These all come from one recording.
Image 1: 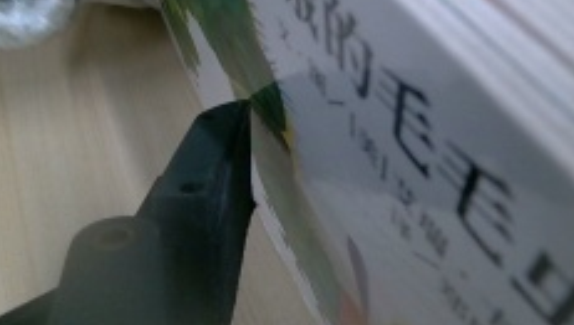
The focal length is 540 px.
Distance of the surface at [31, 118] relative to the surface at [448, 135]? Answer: 19.4 centimeters or so.
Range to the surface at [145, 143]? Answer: Around 19.2 centimeters.
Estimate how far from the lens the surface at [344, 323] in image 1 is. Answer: I'd estimate 11.1 centimeters.
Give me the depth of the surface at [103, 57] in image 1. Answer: Depth: 21.9 centimeters.
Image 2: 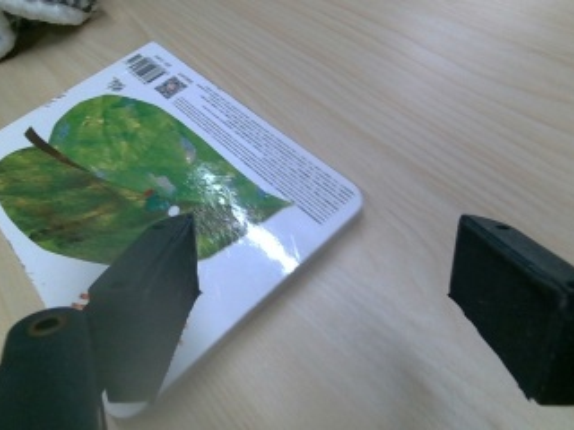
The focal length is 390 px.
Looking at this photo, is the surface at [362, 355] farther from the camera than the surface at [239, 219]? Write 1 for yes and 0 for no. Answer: 0
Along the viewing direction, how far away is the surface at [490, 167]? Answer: 18.1 centimeters from the camera.
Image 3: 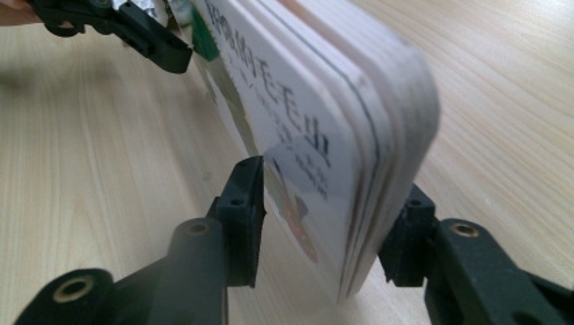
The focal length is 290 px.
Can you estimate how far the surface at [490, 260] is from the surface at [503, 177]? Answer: The distance is about 13.2 centimeters.
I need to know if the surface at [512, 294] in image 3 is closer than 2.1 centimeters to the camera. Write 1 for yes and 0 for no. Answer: 0
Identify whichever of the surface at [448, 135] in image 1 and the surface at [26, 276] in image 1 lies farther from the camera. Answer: The surface at [26, 276] in image 1 is the more distant one.
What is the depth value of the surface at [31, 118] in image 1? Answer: I'd say 20.6 centimeters.
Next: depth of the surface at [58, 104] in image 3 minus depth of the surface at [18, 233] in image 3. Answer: By about 6.7 centimeters.
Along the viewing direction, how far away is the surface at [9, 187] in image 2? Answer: Roughly 19.2 centimeters.
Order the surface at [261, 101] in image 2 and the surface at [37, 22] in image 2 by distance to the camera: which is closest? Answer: The surface at [261, 101] in image 2 is closest.
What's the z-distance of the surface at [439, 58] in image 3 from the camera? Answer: It's about 22.6 centimeters away.
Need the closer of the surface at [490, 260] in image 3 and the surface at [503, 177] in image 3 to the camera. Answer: Pretty sure it's the surface at [490, 260] in image 3.
